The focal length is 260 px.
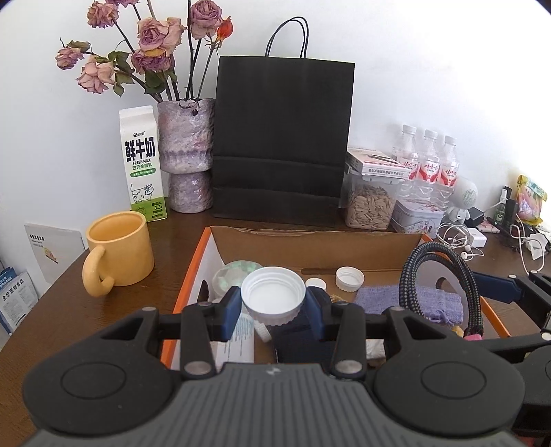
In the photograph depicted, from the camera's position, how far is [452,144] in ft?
1.613

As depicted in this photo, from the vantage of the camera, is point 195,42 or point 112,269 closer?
point 112,269

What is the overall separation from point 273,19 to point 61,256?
1099 millimetres

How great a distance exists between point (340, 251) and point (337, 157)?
7.57 inches

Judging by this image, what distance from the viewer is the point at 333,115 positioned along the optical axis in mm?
424

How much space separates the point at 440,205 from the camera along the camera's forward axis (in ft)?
1.807

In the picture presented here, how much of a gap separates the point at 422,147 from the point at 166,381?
64.0cm

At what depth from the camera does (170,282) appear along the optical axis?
34.0cm

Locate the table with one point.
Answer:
[52,309]

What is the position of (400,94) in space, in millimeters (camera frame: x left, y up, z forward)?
(-292, 314, 486)

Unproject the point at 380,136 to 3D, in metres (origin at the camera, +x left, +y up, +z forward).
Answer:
(-0.247, 0.218, 0.538)

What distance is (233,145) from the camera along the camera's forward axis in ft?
1.540

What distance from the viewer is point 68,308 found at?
0.850ft

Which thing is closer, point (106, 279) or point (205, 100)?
point (106, 279)

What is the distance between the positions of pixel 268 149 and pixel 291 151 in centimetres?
4.4

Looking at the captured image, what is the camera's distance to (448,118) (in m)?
0.493

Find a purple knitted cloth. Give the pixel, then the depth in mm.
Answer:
(378, 298), 294 mm

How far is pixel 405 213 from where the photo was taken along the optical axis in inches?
19.29

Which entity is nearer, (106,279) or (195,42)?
(106,279)

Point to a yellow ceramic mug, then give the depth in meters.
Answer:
(119, 254), 0.294 meters

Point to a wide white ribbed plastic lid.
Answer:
(273, 296)
